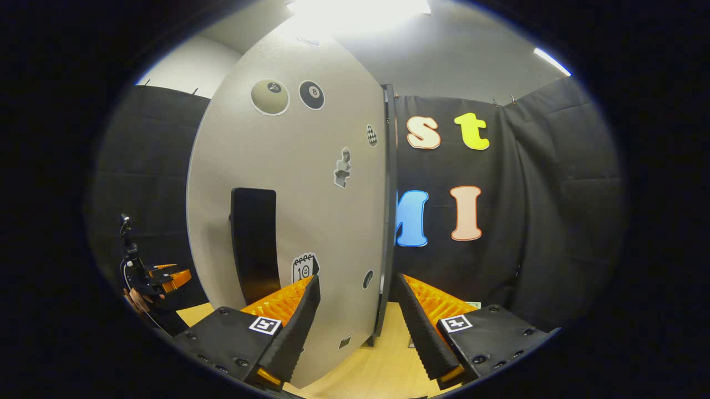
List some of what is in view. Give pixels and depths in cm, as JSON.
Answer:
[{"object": "door", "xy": [310, 210], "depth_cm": 19.5}]

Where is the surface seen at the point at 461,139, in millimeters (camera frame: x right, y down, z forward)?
(581, -394, 785)

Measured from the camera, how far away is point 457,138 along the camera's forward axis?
2.599 ft

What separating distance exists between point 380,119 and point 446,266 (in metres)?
0.784

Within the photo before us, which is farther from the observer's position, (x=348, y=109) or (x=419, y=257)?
(x=419, y=257)

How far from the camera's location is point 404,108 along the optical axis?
3.087ft

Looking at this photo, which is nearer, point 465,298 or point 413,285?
point 413,285

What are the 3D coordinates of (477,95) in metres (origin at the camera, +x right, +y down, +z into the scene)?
(0.838, -0.841, 0.763)

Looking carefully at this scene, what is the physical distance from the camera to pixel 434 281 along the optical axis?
0.736 metres

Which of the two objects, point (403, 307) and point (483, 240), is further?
point (483, 240)

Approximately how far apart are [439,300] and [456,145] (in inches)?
37.61

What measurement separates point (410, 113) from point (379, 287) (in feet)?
3.454

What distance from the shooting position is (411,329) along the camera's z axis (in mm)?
81

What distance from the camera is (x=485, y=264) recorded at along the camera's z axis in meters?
0.645

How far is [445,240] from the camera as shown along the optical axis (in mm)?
754

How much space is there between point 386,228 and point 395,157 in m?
0.184

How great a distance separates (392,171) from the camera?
0.378 metres

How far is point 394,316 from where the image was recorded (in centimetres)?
58.9
